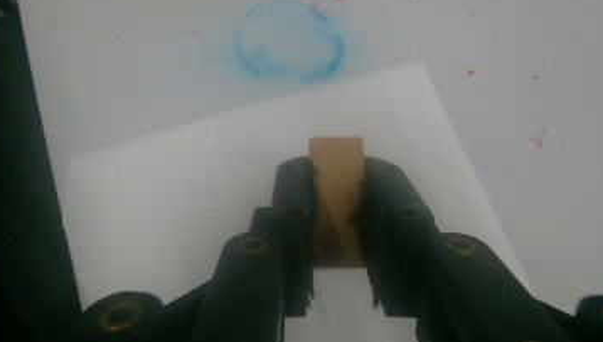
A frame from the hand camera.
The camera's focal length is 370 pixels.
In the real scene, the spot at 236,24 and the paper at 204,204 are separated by eight centimetres, point to point.
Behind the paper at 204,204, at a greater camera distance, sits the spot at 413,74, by three centimetres.
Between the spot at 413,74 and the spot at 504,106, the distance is four centimetres.
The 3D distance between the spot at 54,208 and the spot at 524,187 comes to nineteen centimetres.
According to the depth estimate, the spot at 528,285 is fourteen centimetres from the camera.
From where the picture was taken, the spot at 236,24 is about seventeen centimetres away.
